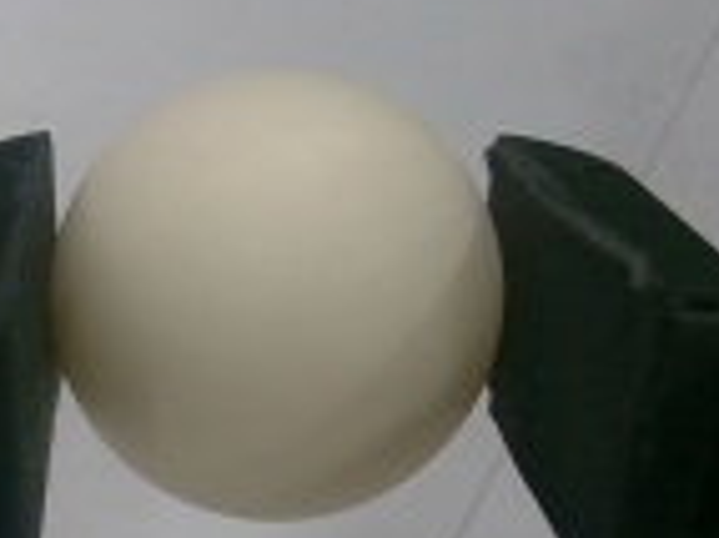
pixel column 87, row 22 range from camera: 27.7 centimetres.
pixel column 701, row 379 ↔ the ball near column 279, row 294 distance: 3.6 centimetres.
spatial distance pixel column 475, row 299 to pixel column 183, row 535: 11.1 centimetres.
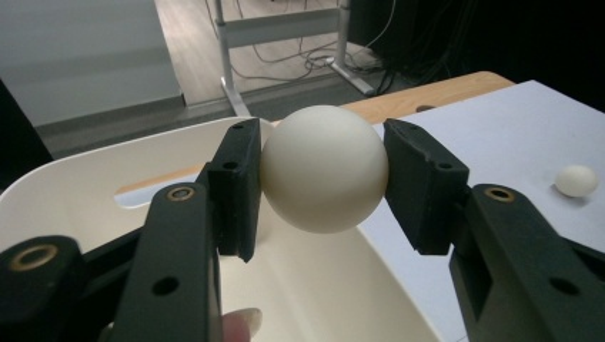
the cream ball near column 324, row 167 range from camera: 9.9 centimetres.
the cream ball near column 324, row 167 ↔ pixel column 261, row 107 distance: 172.3 centimetres.
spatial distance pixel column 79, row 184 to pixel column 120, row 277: 19.6 centimetres.
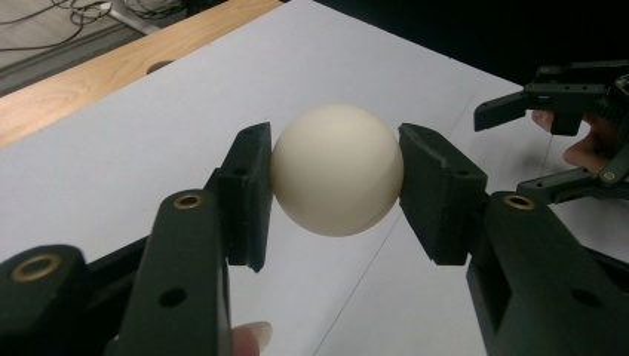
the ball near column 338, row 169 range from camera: 9.9 centimetres.
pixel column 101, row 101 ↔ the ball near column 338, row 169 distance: 31.2 centimetres.
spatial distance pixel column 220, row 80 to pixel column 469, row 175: 32.6 centimetres.
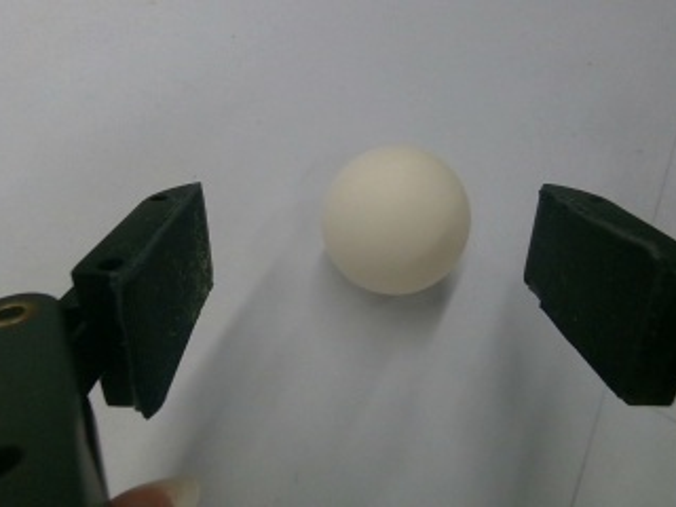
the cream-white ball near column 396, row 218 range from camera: 10.6 centimetres.
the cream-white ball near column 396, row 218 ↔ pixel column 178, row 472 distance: 7.9 centimetres.
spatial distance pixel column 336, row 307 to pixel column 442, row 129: 8.4 centimetres.
